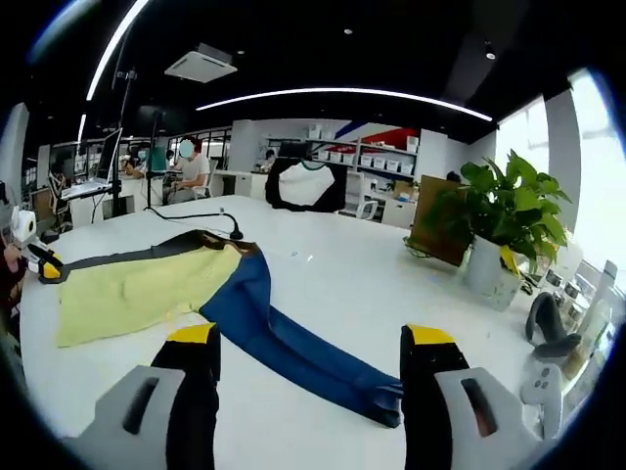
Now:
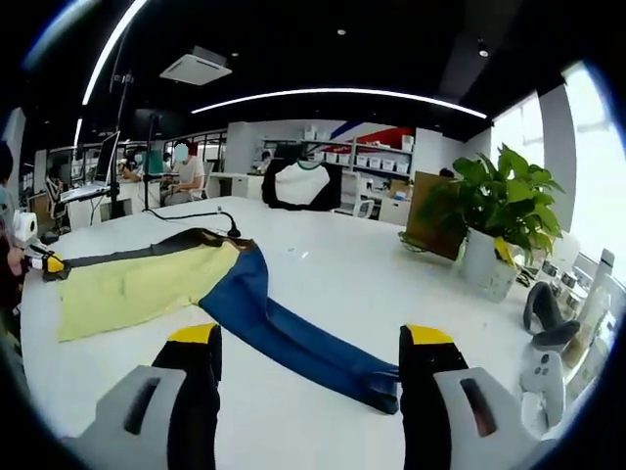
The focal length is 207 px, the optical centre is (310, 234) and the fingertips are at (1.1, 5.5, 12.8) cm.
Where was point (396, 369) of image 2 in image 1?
[398, 382]
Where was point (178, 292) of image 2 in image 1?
[179, 297]
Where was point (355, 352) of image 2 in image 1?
[359, 365]
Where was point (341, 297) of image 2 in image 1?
[345, 305]
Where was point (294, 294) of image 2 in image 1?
[297, 301]
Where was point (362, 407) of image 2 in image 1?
[364, 421]
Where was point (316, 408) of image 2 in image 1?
[317, 421]
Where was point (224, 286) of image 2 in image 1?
[225, 292]
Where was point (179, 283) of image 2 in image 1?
[180, 287]
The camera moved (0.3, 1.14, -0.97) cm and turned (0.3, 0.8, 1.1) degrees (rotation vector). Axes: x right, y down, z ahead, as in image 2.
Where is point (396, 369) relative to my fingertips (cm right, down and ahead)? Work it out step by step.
Match in image 1: (398, 382)
Lens distortion: too large to triangulate
Depth ≈ 17.5 cm
Right of the camera ≈ 9.3 cm
Down from the camera ≈ 14.7 cm
From the fingertips = (right, down, depth) − fingertips = (9.3, 14.7, 17.5) − (1.1, 5.5, 12.8) = (8.2, 9.2, 4.7) cm
Between the fingers? no
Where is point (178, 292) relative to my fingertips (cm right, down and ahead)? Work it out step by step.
Match in image 1: (179, 297)
Lens distortion: too large to triangulate
Depth ≈ 25.2 cm
Right of the camera ≈ -19.6 cm
Down from the camera ≈ 8.6 cm
From the fingertips = (right, down, depth) − fingertips = (-19.6, 8.6, 25.2) − (1.1, 5.5, 12.8) = (-20.7, 3.1, 12.4) cm
Between the fingers? no
